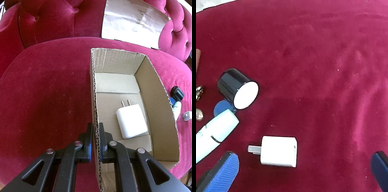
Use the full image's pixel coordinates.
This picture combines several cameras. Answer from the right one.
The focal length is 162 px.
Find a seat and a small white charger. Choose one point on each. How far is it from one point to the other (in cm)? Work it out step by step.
Seat: pixel (348, 81), depth ≈ 19.1 cm
Small white charger: pixel (280, 151), depth ≈ 13.4 cm
Difference across the image ≈ 10.1 cm
Depth difference = 19.1 - 13.4 = 5.7 cm
Straight-line distance = sqrt(difference across the image^2 + depth difference^2) = sqrt(10.1^2 + 5.7^2) = 11.6 cm
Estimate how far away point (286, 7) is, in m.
0.26
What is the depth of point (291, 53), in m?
0.21
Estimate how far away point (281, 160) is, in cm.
13.1
